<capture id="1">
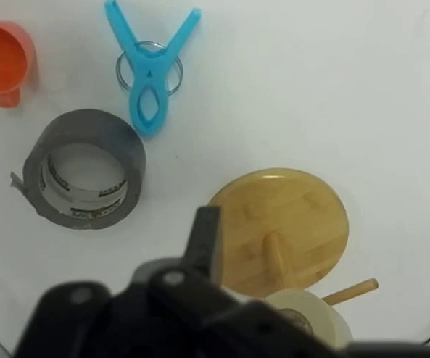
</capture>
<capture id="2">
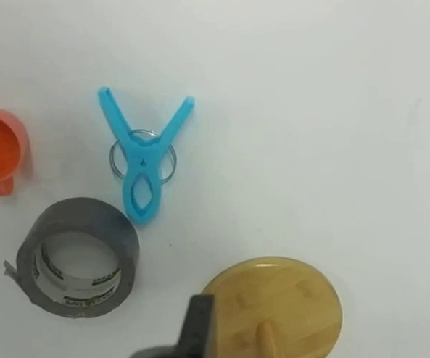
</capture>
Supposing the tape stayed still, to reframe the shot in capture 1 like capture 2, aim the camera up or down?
up
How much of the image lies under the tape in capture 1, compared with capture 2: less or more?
more
